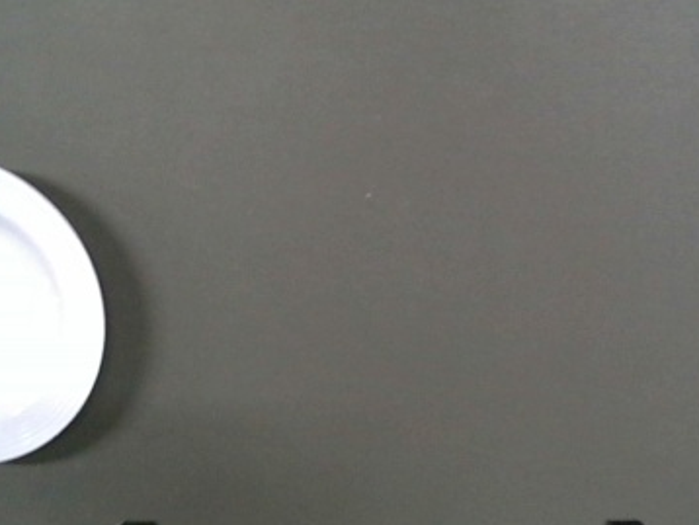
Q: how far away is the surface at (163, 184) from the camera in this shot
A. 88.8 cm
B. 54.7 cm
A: B. 54.7 cm
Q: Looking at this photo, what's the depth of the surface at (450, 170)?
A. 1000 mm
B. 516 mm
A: B. 516 mm
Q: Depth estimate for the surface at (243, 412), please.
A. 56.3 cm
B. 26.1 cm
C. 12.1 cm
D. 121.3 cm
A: A. 56.3 cm
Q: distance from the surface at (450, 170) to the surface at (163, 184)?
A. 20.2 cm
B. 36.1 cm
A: A. 20.2 cm
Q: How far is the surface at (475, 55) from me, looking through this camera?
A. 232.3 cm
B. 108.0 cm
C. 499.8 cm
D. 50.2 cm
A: D. 50.2 cm
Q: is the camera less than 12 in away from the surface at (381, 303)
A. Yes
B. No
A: B. No
